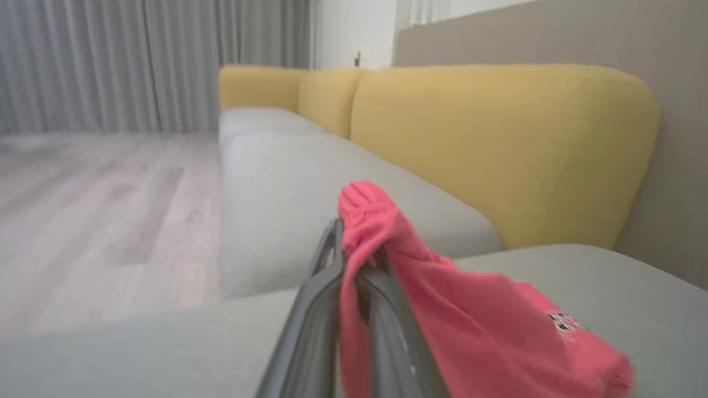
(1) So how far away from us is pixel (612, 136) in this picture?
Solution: 592 mm
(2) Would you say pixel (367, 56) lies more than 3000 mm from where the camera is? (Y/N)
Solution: N
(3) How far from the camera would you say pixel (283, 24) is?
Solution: 3189 mm
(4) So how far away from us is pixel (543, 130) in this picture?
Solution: 622 mm
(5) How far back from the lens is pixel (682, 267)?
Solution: 637 mm
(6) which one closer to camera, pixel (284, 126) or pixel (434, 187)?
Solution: pixel (434, 187)
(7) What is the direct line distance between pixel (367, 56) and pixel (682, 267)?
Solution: 1876 mm
